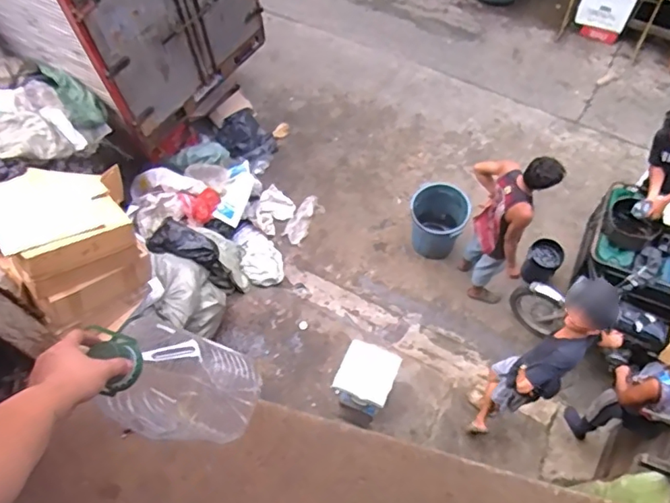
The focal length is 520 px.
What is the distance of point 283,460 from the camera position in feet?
3.98

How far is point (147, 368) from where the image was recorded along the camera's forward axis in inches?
32.78

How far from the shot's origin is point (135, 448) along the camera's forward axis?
1.18 metres

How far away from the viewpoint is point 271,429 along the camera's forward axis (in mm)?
1255

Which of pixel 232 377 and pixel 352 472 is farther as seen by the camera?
pixel 352 472

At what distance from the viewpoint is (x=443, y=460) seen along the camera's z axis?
47.64 inches

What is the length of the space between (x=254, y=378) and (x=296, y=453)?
420 millimetres

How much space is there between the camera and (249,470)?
3.925 ft

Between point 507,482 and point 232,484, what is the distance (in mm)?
625

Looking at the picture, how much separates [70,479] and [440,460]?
2.673ft

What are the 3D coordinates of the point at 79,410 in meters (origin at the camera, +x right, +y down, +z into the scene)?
(-0.570, 0.354, 1.167)

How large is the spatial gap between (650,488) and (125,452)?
222.5 cm

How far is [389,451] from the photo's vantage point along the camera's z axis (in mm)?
1215

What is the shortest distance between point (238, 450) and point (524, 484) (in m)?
0.66

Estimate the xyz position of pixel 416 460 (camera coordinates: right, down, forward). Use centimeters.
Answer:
(18.9, 48.3, 120.7)

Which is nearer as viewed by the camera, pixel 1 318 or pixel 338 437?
pixel 1 318

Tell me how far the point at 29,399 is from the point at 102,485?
77.5 centimetres

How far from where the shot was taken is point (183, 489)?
1.16 m

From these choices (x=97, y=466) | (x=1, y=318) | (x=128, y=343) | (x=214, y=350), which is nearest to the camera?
(x=128, y=343)

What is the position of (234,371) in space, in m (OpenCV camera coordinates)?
(-0.168, 0.201, 0.880)

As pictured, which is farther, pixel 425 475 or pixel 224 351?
pixel 425 475

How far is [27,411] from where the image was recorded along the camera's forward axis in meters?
0.46

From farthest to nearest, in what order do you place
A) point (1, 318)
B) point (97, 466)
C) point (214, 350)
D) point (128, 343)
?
point (97, 466) > point (1, 318) > point (214, 350) > point (128, 343)
